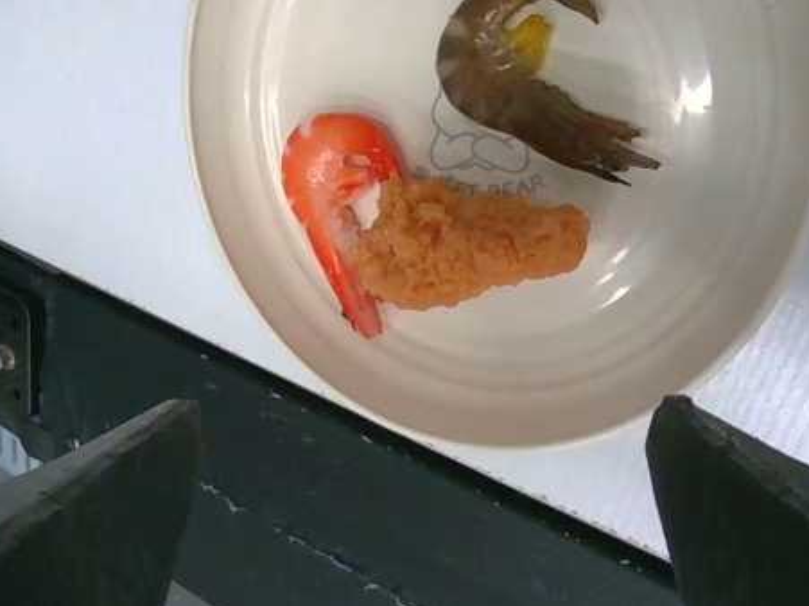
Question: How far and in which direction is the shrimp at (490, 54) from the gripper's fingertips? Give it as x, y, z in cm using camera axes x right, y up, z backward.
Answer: [1.8, 9.5, -7.6]

